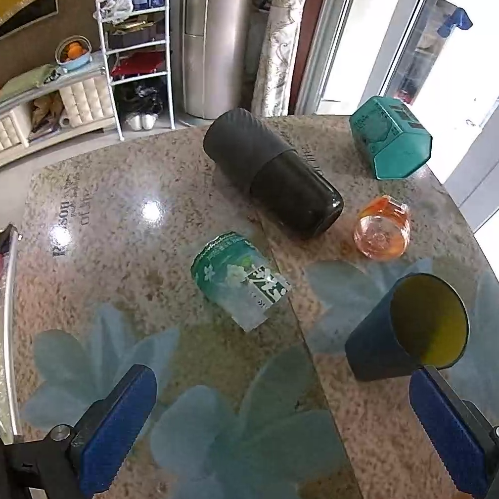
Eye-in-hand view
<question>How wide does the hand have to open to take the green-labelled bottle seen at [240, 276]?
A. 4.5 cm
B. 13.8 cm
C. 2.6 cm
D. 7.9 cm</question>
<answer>D</answer>
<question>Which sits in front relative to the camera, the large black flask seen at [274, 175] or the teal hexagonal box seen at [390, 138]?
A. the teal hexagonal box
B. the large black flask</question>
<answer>B</answer>
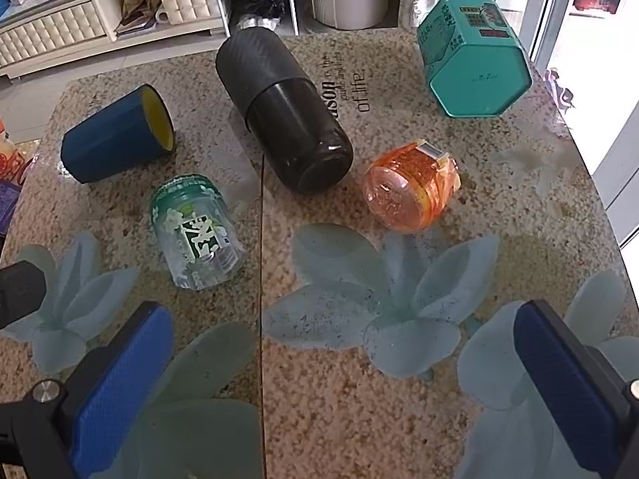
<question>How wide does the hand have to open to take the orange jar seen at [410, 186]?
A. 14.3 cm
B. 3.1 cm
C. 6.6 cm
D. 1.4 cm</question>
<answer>C</answer>
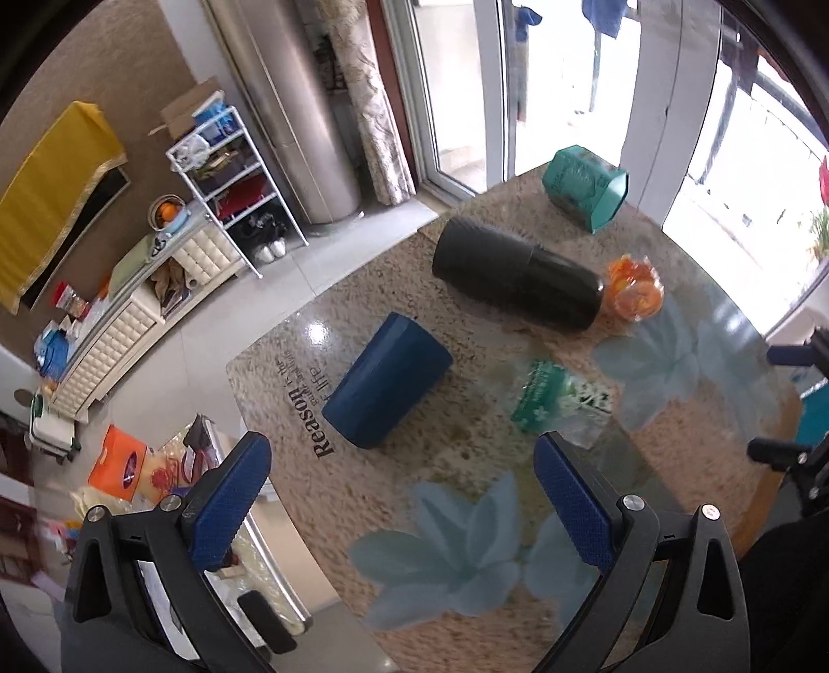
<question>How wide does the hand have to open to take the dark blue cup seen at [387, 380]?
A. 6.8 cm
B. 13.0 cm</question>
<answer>A</answer>
